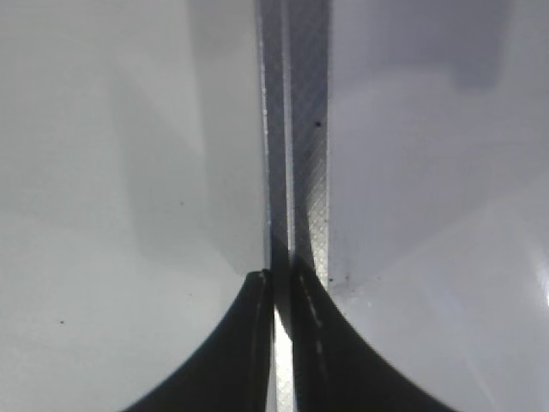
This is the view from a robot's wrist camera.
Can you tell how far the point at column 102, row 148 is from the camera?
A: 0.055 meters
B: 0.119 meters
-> B
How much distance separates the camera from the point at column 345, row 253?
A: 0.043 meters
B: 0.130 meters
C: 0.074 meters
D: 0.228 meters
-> B
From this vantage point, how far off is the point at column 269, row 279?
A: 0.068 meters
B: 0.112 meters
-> B
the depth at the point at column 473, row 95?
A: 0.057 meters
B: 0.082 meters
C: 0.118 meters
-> C
